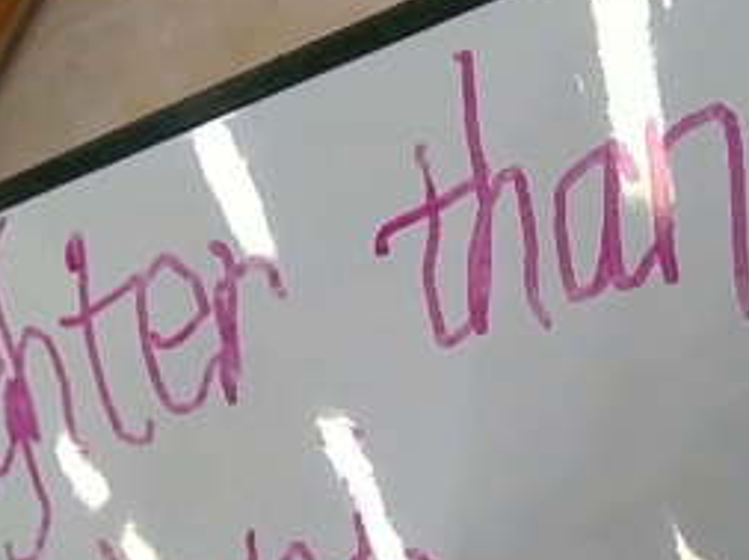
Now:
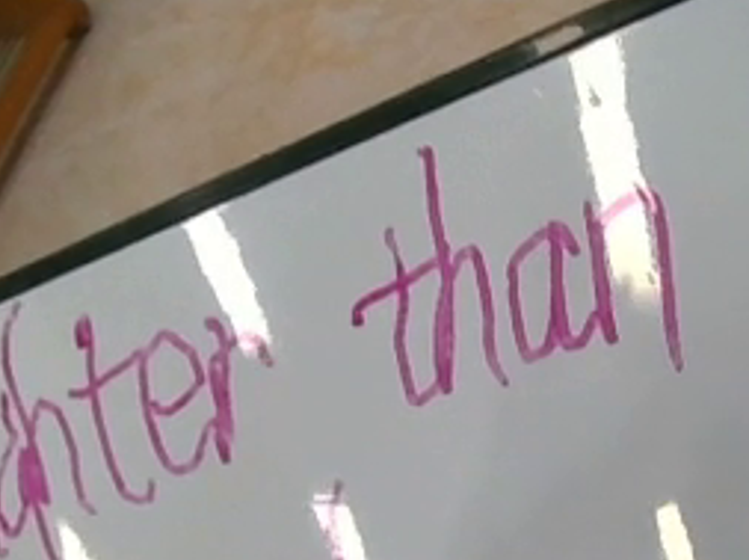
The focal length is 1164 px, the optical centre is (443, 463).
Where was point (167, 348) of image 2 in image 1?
[167, 273]
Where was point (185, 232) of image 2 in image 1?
[188, 143]
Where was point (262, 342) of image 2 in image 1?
[273, 269]
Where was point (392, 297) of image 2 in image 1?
[421, 223]
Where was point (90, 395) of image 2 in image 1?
[83, 323]
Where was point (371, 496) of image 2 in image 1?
[393, 446]
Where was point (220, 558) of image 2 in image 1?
[226, 507]
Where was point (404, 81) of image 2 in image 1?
out of view
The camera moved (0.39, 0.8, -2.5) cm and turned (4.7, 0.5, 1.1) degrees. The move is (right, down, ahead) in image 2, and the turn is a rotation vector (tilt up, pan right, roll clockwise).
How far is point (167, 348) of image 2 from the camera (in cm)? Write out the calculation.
In image 1: (167, 273)
Lens distortion: small
Corrected for the turn = (167, 273) rotated by (-4.7, -0.5, -1.1) degrees = (156, 375)
Shift in y = 375 - 348 = 27 px
Pixels from centre = 375 - 463 = -88 px
Depth = (focal length × move down - pixels from centre × move ahead) / shift = (1164 × 0.8 - (-88) × (-2.5)) / 27 = (931.2 - 220) / 27 = 711.2 / 27 = 26.3 cm
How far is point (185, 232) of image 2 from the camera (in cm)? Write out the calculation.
In image 1: (188, 143)
Lens distortion: small
Corrected for the turn = (188, 143) rotated by (-4.7, -0.5, -1.1) degrees = (177, 248)
Shift in y = 248 - 232 = 16 px
Pixels from centre = 248 - 463 = -215 px
Depth = (focal length × move down - pixels from centre × move ahead) / shift = (1164 × 0.8 - (-215) × (-2.5)) / 16 = (931.2 - 537.5) / 16 = 393.7 / 16 = 24.6 cm
